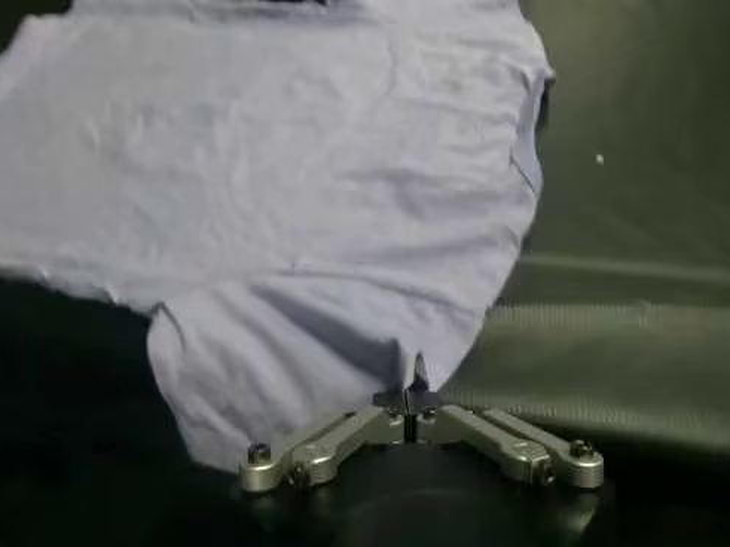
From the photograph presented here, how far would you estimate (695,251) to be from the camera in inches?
11.34

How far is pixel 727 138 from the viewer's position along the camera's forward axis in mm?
343

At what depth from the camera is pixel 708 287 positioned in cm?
27.0

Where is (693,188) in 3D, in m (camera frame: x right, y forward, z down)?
(0.221, 0.320, -0.057)

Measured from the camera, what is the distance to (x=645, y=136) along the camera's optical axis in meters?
0.358

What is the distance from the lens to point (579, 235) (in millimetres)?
307

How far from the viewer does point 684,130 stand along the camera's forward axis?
35.6cm

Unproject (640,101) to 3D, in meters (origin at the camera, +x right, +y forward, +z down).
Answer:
(0.219, 0.383, -0.137)

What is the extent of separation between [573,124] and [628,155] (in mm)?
50

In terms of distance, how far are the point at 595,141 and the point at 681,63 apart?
0.135 m

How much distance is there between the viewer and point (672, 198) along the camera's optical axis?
318mm

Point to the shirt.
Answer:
[274,179]

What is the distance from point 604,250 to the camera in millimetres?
297
